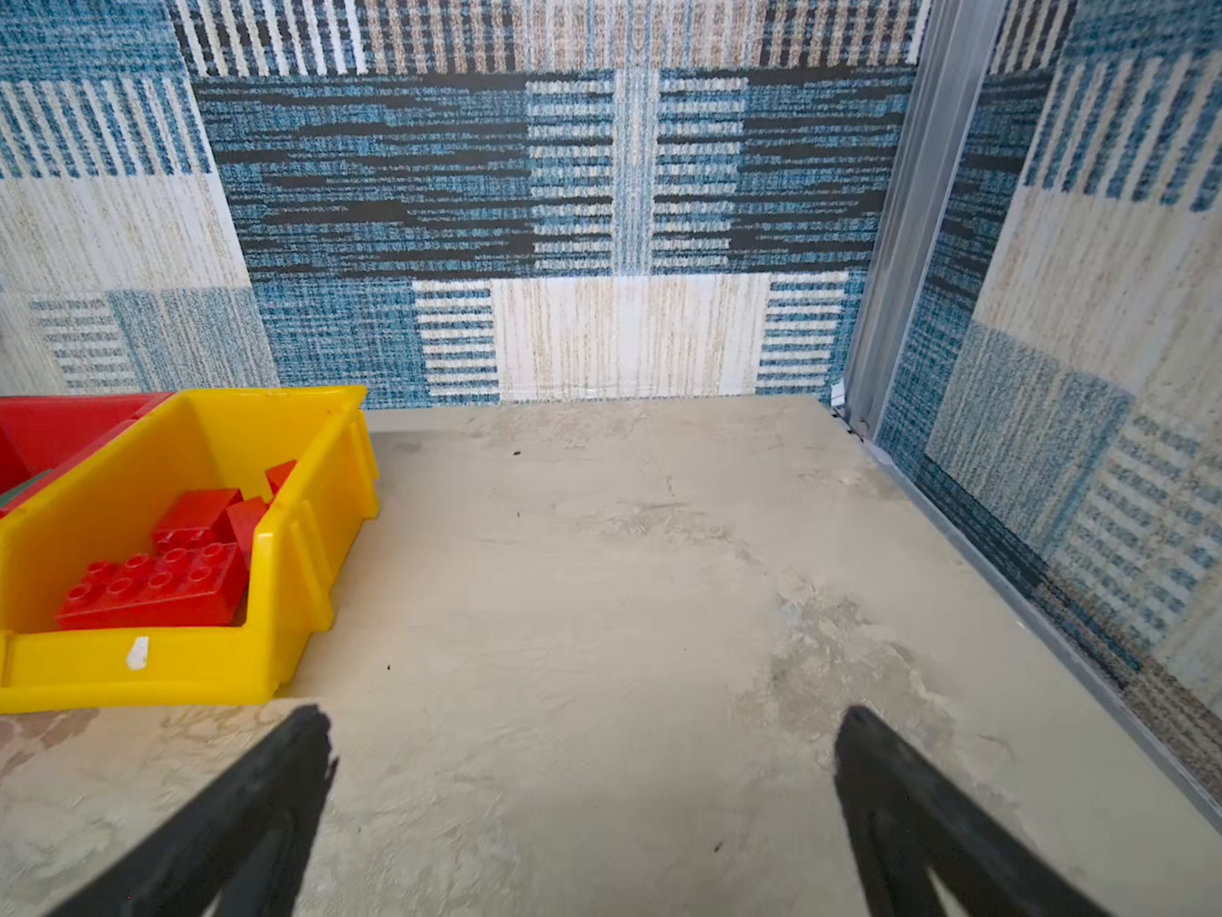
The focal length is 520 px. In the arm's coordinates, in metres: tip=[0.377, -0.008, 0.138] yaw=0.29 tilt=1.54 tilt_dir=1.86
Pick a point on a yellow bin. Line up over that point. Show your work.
Yellow bin: at (206, 441)
Spot straight below the gripper: below the image
Error right in the image ~ -0.243 m
Error up in the image ~ 0.243 m
Image right, in the arm's axes = (cos(yaw), sin(yaw)) = (cos(0.29), sin(0.29)) = (0.958, 0.286)
Image up, in the arm's axes = (-sin(yaw), cos(yaw)) = (-0.286, 0.958)
Move = error right * image right + error up * image up = -0.243 * (0.958, 0.286) + 0.243 * (-0.286, 0.958) = (-0.302, 0.163) m
New position = tip + move = (0.377, -0.008) + (-0.302, 0.163) = (0.075, 0.155) m
Distance to move = sqrt((-0.302)**2 + 0.163**2) = 0.343 m
Lined up before the move (within 0.02 m)? 0.343 >= 0.02, so no
